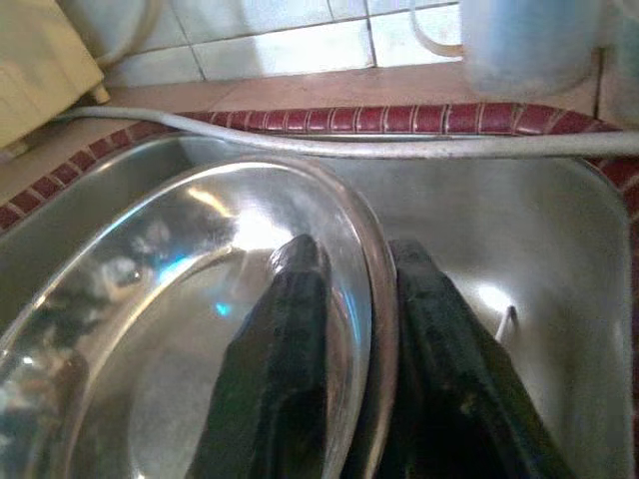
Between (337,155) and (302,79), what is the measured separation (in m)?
0.124

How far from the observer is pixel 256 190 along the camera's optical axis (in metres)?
0.147

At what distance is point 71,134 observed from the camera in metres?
0.399

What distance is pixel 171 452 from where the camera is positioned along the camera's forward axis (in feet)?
0.430

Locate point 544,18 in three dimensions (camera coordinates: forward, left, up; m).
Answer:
(0.192, -0.109, 0.105)

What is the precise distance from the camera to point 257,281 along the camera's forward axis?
15.4 cm

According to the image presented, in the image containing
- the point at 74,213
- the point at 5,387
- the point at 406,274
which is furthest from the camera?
the point at 74,213

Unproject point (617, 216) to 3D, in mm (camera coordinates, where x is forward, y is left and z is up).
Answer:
(164, -123, 8)

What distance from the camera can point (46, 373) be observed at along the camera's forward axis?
0.156m

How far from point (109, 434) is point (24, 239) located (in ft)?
0.798

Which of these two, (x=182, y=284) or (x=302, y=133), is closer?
(x=182, y=284)

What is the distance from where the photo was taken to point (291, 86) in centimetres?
34.0

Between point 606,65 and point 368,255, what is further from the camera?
point 606,65

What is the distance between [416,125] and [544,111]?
0.068 m

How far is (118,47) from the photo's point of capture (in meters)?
0.426

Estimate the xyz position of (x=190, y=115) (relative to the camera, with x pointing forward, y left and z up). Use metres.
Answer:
(0.352, 0.113, 0.106)

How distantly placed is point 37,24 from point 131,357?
0.374 meters

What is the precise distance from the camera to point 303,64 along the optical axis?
1.137 ft

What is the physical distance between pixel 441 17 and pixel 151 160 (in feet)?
0.874

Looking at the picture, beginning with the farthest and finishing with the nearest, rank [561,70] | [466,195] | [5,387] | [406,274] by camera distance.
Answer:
[466,195] → [561,70] → [5,387] → [406,274]

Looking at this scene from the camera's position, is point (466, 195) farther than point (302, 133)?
No

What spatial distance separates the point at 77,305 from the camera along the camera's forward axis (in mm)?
166

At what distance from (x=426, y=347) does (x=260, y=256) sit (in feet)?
0.345
